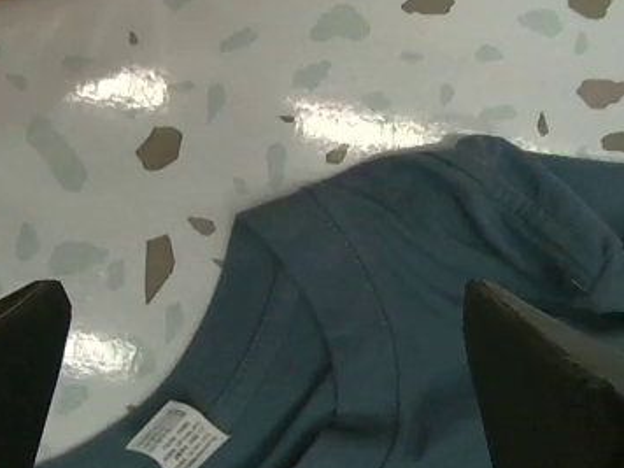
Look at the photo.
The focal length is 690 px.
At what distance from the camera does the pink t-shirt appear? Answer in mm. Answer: I don't see the pink t-shirt anywhere in the frame.
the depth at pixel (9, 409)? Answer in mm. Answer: Judging by eye, pixel (9, 409) is 120 mm from the camera.
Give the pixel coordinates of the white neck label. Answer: (177, 439)
